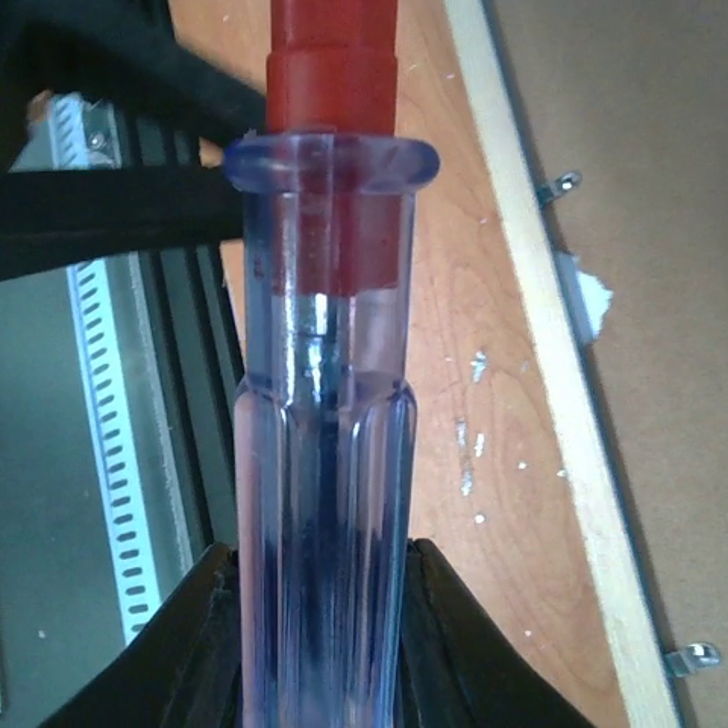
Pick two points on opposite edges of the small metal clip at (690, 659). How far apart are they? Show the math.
Real size: about 1.7 cm
Endpoints: (666, 667), (717, 651)
Apparent size = sqrt((717 - 666)^2 + (667 - 651)^2) = 53 px
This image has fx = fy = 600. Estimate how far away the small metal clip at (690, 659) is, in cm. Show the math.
Depth = focal length * real size / apparent size = 600 * 1.7 / 53 = 19.2 cm
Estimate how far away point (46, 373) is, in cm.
43.3
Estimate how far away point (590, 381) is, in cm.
23.0
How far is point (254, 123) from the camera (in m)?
0.094
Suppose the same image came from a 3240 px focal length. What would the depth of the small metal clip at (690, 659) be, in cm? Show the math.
Depth = focal length * real size / apparent size = 3240 * 1.7 / 53 = 103.9 cm
